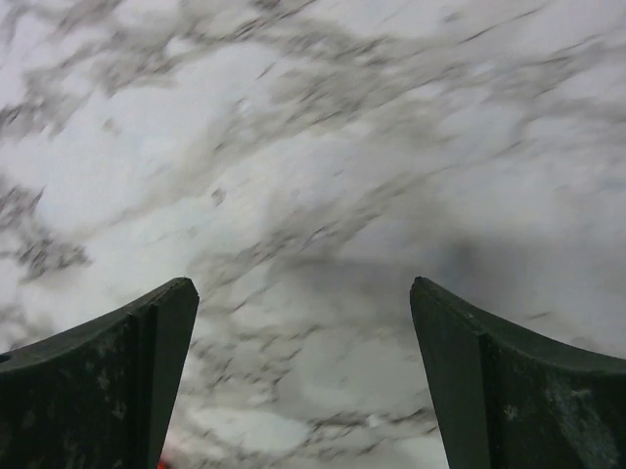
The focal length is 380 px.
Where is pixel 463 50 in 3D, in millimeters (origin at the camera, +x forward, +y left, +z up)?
(148, -57, 73)

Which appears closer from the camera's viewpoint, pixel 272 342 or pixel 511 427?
pixel 511 427

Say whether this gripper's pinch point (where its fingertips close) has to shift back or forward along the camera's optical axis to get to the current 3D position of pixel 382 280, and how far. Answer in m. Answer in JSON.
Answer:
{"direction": "forward", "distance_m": 0.023}

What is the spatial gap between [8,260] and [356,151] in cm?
25.8

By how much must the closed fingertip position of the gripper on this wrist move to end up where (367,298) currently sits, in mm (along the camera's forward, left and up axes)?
(26, -29, -9)

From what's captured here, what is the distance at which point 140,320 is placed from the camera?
0.337ft

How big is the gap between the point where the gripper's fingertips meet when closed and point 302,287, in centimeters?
3.8

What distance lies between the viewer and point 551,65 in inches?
5.44

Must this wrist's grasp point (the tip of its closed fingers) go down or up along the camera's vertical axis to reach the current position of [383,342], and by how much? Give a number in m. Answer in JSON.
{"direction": "down", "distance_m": 0.029}

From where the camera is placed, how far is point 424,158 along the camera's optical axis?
6.23 inches

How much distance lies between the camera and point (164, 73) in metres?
0.198

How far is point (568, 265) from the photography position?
0.145 m

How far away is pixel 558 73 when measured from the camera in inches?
5.43

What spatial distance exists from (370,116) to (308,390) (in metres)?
0.135

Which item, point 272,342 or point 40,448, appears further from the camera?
point 272,342

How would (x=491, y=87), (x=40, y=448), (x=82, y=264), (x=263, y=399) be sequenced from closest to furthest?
(x=40, y=448) → (x=491, y=87) → (x=263, y=399) → (x=82, y=264)

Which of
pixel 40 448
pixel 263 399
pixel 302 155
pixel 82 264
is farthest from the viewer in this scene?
pixel 82 264

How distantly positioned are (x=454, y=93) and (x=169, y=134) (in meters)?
0.142

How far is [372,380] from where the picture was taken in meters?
0.180

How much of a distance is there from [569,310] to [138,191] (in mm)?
216

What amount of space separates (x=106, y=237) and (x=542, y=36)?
239 mm

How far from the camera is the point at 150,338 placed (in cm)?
10.9

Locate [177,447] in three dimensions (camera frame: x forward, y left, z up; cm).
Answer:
(23.2, 8.5, -12.8)

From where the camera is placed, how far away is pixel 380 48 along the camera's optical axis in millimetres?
159

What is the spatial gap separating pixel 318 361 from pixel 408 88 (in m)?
0.132

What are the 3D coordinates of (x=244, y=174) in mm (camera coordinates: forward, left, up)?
(189, 35, 31)

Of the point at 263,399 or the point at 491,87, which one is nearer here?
the point at 491,87
